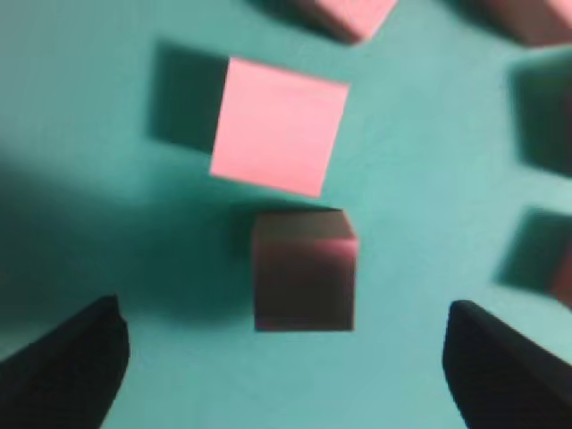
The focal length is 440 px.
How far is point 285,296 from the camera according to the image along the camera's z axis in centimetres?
12.5

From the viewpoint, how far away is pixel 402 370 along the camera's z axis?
0.550ft

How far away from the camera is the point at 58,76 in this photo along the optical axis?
134mm

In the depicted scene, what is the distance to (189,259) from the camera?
0.153m

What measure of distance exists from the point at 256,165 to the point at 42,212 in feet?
0.269

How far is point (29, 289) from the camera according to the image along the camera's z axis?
6.13 inches

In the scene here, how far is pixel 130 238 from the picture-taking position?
0.150 metres

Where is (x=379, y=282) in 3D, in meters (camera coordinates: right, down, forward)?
(0.033, 0.030, 0.157)

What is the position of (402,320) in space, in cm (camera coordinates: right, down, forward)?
(4.2, 4.5, 16.1)

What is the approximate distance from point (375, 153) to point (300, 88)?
4.5cm

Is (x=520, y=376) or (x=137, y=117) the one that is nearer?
(x=520, y=376)

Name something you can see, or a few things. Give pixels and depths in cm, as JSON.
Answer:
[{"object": "brightly lit cube", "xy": [278, 126], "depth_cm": 11.0}, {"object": "shadowed cube", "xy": [304, 273], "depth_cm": 12.3}, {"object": "green table", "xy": [135, 179], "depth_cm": 14.4}]

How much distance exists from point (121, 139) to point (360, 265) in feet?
0.296

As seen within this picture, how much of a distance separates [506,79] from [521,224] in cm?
4.9

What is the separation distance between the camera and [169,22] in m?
0.130

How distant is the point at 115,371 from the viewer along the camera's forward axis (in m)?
0.111

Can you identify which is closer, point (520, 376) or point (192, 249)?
point (520, 376)

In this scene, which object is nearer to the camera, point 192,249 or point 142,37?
point 142,37
